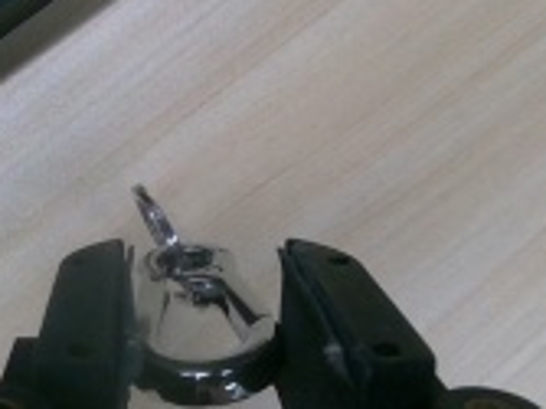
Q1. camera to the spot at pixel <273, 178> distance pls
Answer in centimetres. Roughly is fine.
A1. 18 centimetres.

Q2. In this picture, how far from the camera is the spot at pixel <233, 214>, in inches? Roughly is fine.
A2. 7 inches.

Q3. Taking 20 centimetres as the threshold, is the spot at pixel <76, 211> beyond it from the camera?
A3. No.

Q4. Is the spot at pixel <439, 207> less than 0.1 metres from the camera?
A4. No.

